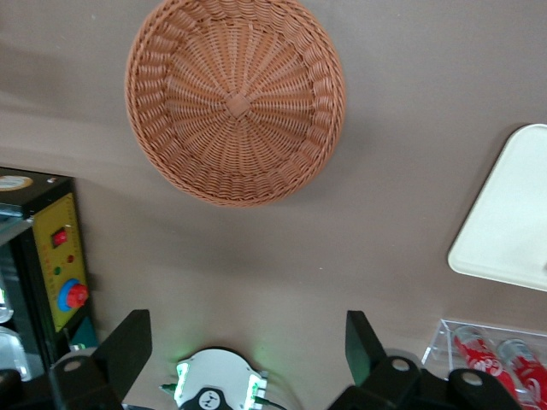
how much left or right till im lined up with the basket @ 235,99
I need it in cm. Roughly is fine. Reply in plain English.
Estimate: 4cm to the left.
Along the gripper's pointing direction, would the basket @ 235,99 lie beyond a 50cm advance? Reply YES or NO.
NO
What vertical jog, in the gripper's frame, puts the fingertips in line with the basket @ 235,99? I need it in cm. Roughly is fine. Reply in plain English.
Approximately 16cm up.
